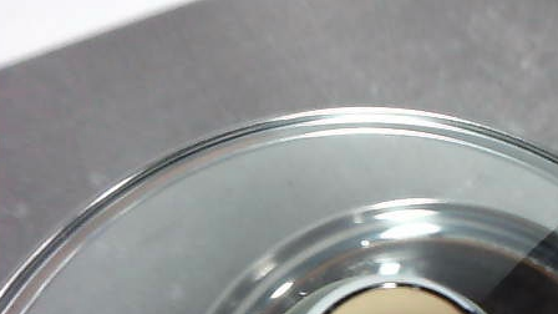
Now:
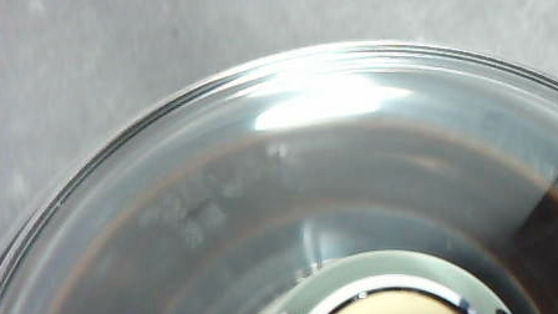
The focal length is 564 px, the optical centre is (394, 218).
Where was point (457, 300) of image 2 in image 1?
moved
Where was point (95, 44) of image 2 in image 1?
[233, 191]
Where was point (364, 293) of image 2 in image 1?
moved
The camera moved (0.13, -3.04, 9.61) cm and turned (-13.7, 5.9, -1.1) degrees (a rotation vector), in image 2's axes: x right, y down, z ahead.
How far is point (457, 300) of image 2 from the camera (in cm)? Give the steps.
In image 1: it moved, so can't triangulate
Estimated depth ≈ 11.1 cm
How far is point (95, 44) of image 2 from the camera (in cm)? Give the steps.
In image 1: (233, 191)
Lens distortion: small
Without the rotation = (233, 191) rotated by (13.7, -5.9, 1.1) degrees = (161, 44)
Disparity in x = 161 − 95 = 66 px
Pixels from centre = 161 − 394 = -233 px
Depth = (focal length × move right − pixels from centre × move ahead) / disparity = (564 × 0.13 − (-233) × 9.61) / 66 = (73.32 − (-2239.13)) / 66 = 2312.45 / 66 = 35.0 cm
